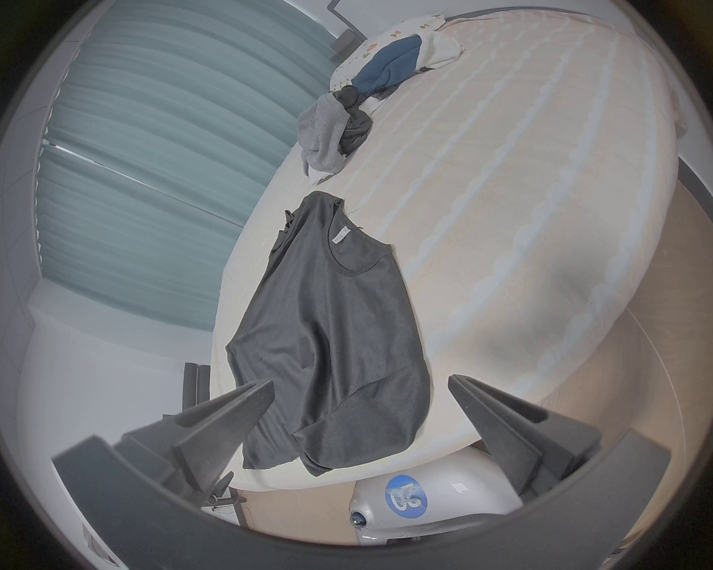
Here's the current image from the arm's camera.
The camera is separated from point (475,356) by 13.3 cm.
Measured from the camera, point (272,117) is 103.6 cm away.
Of point (259,186) and point (319,290), the more remote from the camera is point (259,186).
The vector from point (508,236) to point (259,186) has a length of 169.7 cm.
Point (466,348) appears at a camera distance of 14.0 cm.
